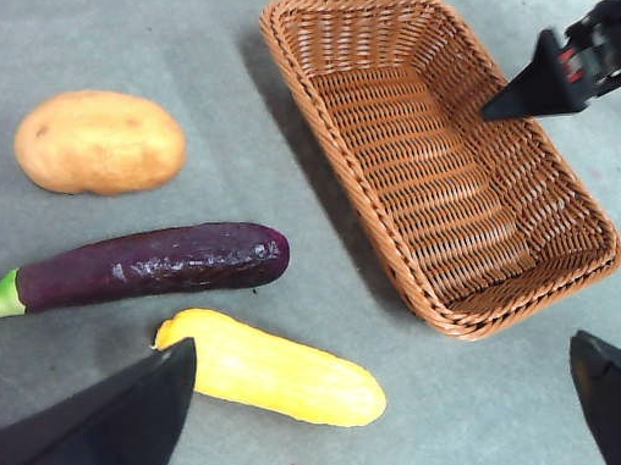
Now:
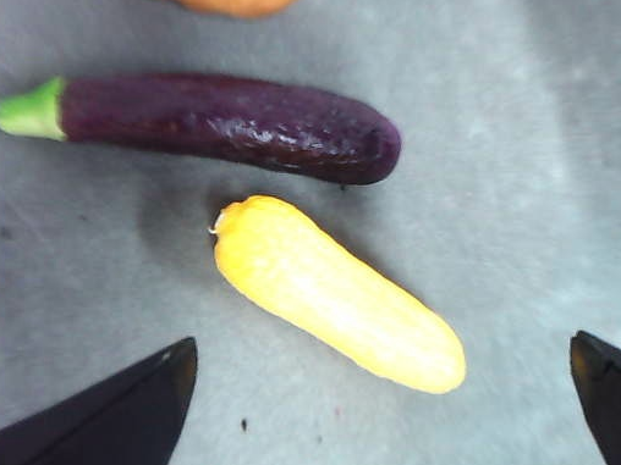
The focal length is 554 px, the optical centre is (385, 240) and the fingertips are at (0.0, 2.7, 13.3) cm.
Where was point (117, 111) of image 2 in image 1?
[62, 279]
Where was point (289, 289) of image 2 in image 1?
[221, 371]
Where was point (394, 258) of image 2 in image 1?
[310, 333]
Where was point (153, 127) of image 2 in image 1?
[91, 282]
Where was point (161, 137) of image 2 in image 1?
[99, 288]
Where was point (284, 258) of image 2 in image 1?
[211, 347]
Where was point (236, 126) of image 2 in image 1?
[154, 264]
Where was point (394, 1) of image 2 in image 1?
[262, 148]
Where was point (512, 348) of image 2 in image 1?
[428, 377]
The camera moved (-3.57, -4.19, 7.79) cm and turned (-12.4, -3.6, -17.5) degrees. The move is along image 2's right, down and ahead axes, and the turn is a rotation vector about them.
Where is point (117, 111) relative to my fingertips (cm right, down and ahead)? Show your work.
Same point in image 1: (62, 279)
Lens distortion: small
With the camera's turn undone = (62, 279) rotated by (12.4, 3.6, 17.5) degrees = (120, 67)
Shift in y = 67 - 111 = -44 px
Pixels from centre = 67 - 240 = -173 px
Depth = (focal length · move down - pixels from centre · move ahead) / shift = (554 · (-4.19) - (-173) · 7.79) / (-44) = (-2321.26 - (-1347.67)) / (-44) = -973.59 / (-44) = 22.1 cm
Right of the camera = (x - centre x) · depth / focal length = (117 - 385) · 22.1 / 554 = -10.7 cm
Down from the camera = (y - centre y) · depth / focal length = (111 - 240) · 22.1 / 554 = -5.1 cm
From the fingertips = (right, down, depth) - fingertips = (-10.7, -5.1, 22.1) - (0.0, 2.7, 13.3) = (-10.7, -7.8, 8.8) cm
Between the fingers? no
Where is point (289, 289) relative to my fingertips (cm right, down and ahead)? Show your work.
Same point in image 1: (221, 371)
Lens distortion: small
With the camera's turn undone = (221, 371) rotated by (12.4, 3.6, 17.5) degrees = (248, 202)
Shift in y = 202 - 289 = -87 px
Pixels from centre = 202 - 240 = -38 px
Depth = (focal length · move down - pixels from centre · move ahead) / shift = (554 · (-4.19) - (-38) · 7.79) / (-87) = (-2321.26 - (-296.02)) / (-87) = -2025.24 / (-87) = 23.3 cm
Right of the camera = (x - centre x) · depth / focal length = (289 - 385) · 23.3 / 554 = -4.0 cm
Down from the camera = (y - centre y) · depth / focal length = (289 - 240) · 23.3 / 554 = 2.1 cm
From the fingertips = (right, down, depth) - fingertips = (-4.0, 2.1, 23.3) - (0.0, 2.7, 13.3) = (-4.0, -0.6, 10.0) cm
Between the fingers? no
